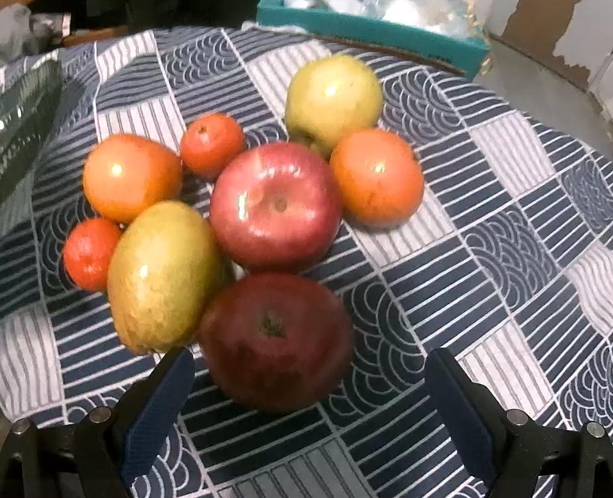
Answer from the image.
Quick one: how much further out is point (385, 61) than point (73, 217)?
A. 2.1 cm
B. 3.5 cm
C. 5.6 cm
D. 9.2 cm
C
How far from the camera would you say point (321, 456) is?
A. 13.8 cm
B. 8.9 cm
A
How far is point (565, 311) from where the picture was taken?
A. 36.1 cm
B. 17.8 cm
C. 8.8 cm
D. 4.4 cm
B
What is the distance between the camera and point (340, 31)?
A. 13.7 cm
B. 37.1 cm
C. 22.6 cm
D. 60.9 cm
B
